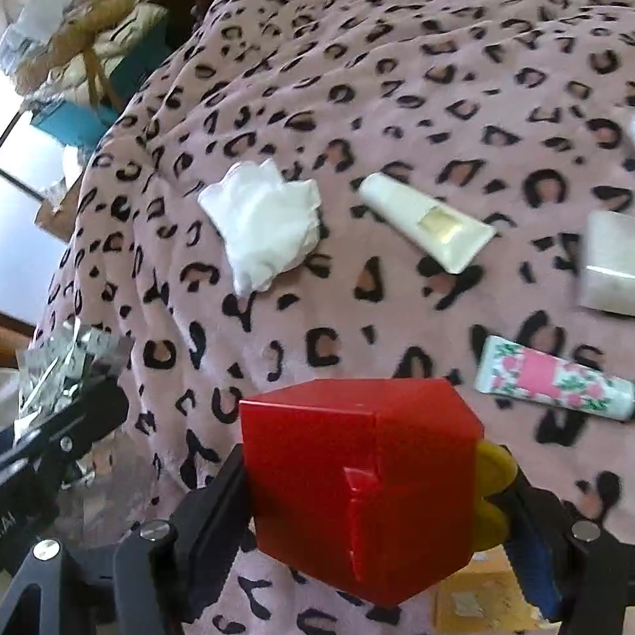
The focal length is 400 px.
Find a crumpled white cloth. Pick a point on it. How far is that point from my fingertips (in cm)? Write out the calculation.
Where the fingertips would meet: at (372, 453), depth ≈ 12.9 cm
Crumpled white cloth: at (266, 224), depth ≈ 28.2 cm
Forward = object depth - fingertip depth = 28.2 - 12.9 = 15.3 cm
Right of the fingertips ≈ -7.6 cm
Down from the fingertips ≈ -12.4 cm
Total distance = sqrt(forward^2 + right^2 + down^2) = sqrt(15.3^2 + (-7.6)^2 + (-12.4)^2) = 21.1 cm
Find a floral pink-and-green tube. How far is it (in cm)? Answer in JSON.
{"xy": [558, 385], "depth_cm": 22.6}
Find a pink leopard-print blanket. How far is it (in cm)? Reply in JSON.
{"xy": [443, 54], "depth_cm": 34.0}
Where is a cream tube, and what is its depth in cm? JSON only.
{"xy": [427, 220], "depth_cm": 27.3}
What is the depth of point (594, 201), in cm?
25.4
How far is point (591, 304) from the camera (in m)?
0.23
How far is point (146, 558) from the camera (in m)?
0.06
